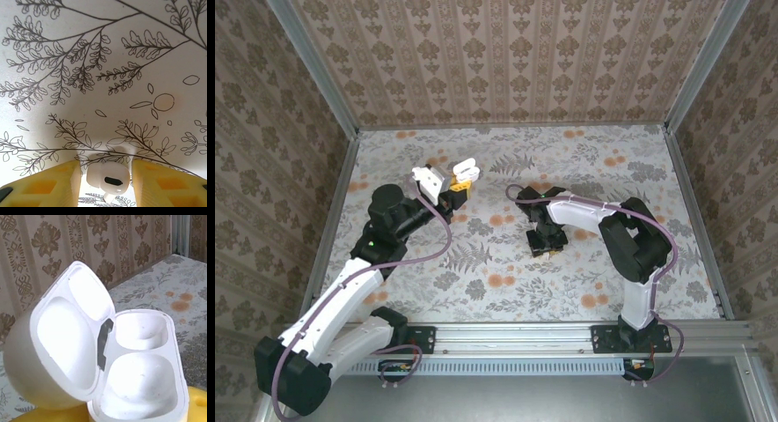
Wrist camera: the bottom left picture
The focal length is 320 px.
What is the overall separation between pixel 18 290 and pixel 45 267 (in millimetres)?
72

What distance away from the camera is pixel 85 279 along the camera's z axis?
100 mm

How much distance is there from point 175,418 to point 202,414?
1.2 cm

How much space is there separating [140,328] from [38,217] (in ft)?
1.862

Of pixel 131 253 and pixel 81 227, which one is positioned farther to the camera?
pixel 131 253

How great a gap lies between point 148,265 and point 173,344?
0.827 metres

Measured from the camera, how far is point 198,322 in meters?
0.632

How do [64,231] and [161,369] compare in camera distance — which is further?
[64,231]

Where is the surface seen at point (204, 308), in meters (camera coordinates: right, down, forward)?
(0.214, -0.021, 0.667)

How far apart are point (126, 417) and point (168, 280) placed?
0.737 m

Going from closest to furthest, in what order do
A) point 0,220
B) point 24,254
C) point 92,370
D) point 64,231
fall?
1. point 92,370
2. point 0,220
3. point 24,254
4. point 64,231

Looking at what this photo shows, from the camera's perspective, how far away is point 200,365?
1.762 ft

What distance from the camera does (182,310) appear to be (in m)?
0.673

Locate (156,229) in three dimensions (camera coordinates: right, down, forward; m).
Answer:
(0.147, -0.247, 0.867)

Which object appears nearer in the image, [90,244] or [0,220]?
[0,220]

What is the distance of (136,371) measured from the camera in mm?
77

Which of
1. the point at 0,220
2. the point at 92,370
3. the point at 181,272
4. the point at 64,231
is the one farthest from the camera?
the point at 181,272

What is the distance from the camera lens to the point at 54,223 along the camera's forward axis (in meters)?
0.643

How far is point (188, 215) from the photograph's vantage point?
0.878 meters

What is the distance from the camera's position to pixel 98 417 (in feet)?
0.209

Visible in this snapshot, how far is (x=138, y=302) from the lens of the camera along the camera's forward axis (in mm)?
711

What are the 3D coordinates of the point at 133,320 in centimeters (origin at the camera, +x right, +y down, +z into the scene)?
(1.0, 0.0, 10.3)

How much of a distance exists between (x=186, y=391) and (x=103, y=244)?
0.713 m
